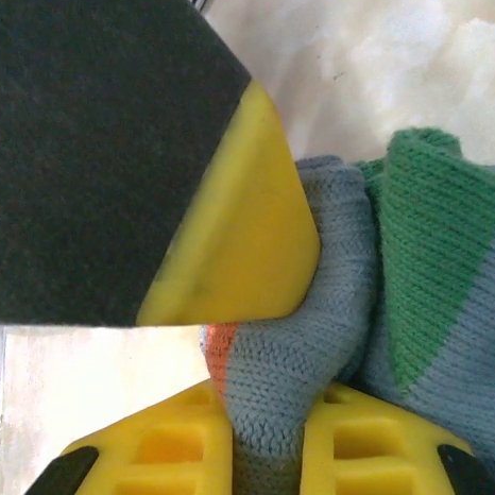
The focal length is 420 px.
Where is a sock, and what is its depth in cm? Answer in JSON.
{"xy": [271, 367], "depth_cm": 6.9}
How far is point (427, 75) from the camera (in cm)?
10.5
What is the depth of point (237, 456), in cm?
6.7
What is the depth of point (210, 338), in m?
0.077
